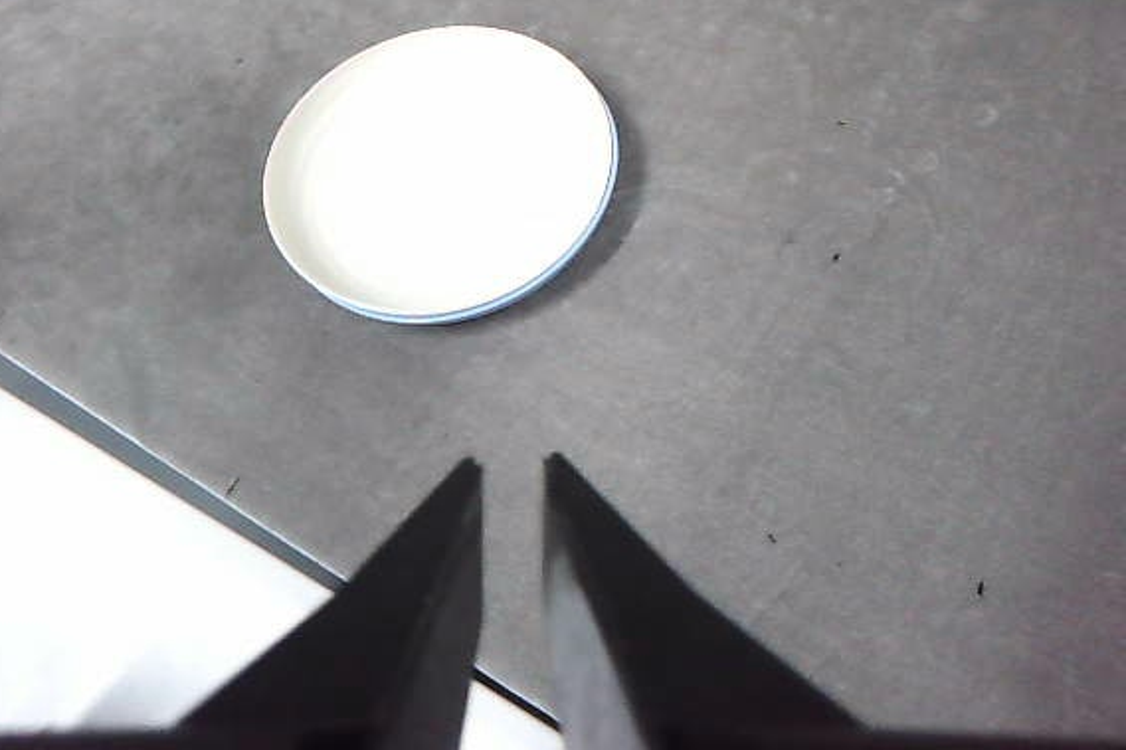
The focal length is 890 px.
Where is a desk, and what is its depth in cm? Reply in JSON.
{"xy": [851, 297], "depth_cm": 43.7}
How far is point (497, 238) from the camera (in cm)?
49.5
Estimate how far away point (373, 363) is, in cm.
48.3
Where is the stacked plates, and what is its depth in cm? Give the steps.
Pixel: (438, 169)
Edge pixels: (322, 293), (562, 54)
Size in the image = √((562 - 322)² + (293 - 54)²) = 339 px
Real size ≈ 19.9 cm
Distance = focal length × real size / size in the image = 890 × 19.9 / 339 = 52.2 cm
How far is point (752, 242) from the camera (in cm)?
46.6
